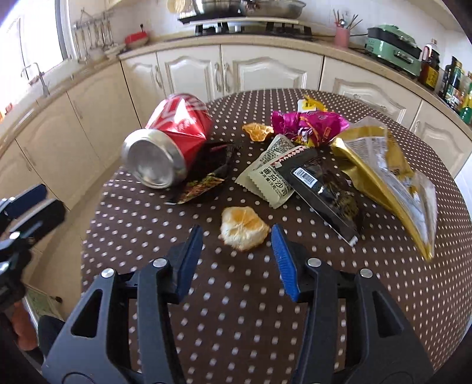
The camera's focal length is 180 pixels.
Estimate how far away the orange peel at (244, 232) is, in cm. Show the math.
Physical size: about 3.4 cm
Edges: (242, 251), (247, 206)
Size in the image = sqrt((247 - 242)^2 + (251 - 206)^2) = 45 px
Depth = focal length * physical size / size in the image = 180 * 3.4 / 45 = 13.6 cm
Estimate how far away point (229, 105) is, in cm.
26.8
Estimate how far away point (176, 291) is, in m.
0.060
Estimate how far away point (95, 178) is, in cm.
100.3
